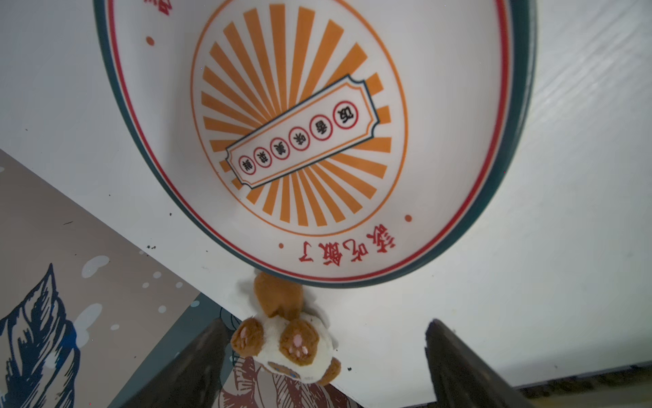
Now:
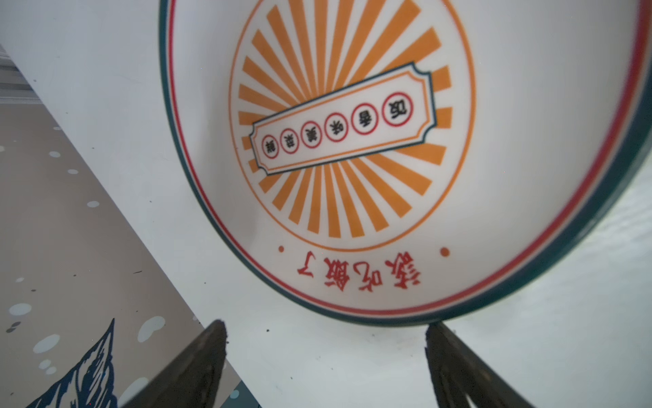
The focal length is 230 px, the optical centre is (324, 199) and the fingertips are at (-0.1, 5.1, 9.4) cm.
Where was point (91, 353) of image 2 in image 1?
[33, 292]
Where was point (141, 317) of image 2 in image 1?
[83, 258]
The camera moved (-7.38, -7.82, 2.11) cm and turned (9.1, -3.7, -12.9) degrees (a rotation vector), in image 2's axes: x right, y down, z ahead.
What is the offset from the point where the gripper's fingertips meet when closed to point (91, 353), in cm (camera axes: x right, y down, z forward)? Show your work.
Match in image 1: (33, 292)
Lens distortion: small
With the camera's turn undone = (33, 292) rotated by (-9.1, 3.7, 12.9) degrees = (38, 261)
Shift in y = 261 − 353 = -92 px
Pixels from centre = 261 − 199 = 62 px
Depth = (focal length × move down − pixels from centre × move ahead) / shift = (230 × (-7.82) − 62 × 2.11) / (-92) = (-1798.6 − 130.82) / (-92) = -1929.42 / (-92) = 21.0 cm
Right of the camera ≈ -21.4 cm
Down from the camera ≈ 13.2 cm
From the fingertips = (right, down, depth) − fingertips = (-21.4, 13.2, 21.0) − (-0.1, 5.1, 9.4) = (-21.3, 8.1, 11.6) cm
Would closing now pinch that exact spot? no
